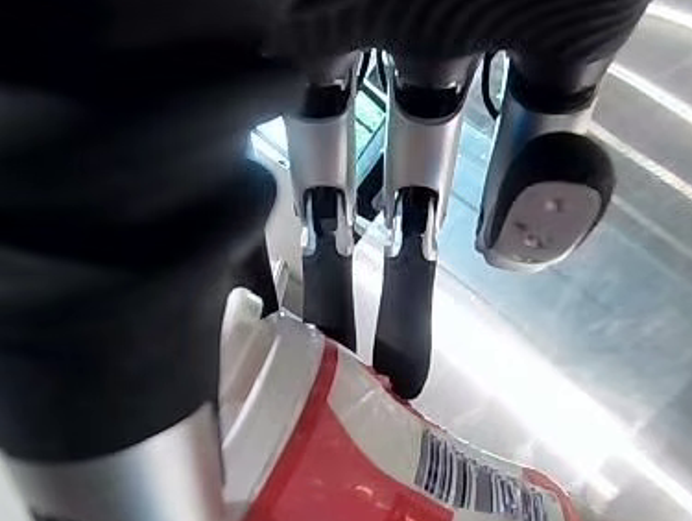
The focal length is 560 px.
Query: Checking: how far is the surface at (513, 87) from my camera right now, in cm? A rough figure will do.
Result: About 12 centimetres.
Query: Tell me how far into the scene the surface at (521, 24) sits, measured from the camera. Use cm. A rough figure will do.
Result: 8 centimetres, roughly.
Query: Estimate depth: the surface at (196, 348). Use cm. A rough figure will do.
Result: Somewhere near 7 centimetres.
Query: The surface at (205, 464) — depth, in cm? A rough figure will do.
Result: I'd estimate 7 centimetres.
